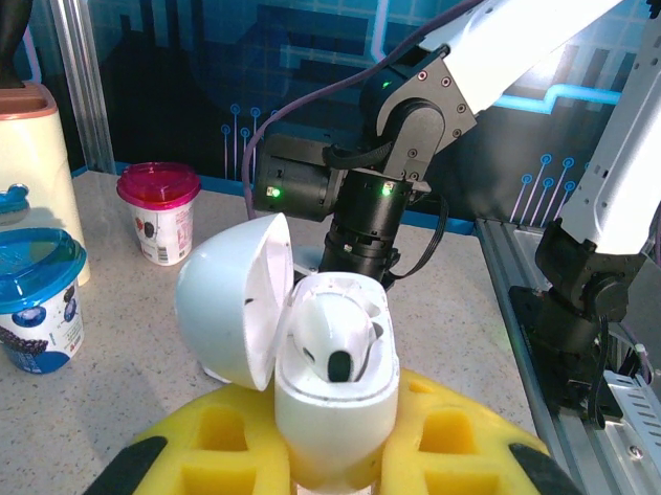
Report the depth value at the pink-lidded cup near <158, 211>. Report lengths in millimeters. Approximately 467 mm.
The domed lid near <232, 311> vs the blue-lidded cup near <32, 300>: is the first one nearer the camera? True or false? true
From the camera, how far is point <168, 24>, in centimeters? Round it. I'd say 66 cm.
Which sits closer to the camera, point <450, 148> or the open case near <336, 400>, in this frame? It looks like the open case near <336, 400> is nearer.
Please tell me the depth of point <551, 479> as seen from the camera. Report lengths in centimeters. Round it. Depth: 5 cm.
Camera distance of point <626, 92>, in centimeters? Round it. Point <626, 92> sits about 34 cm away.
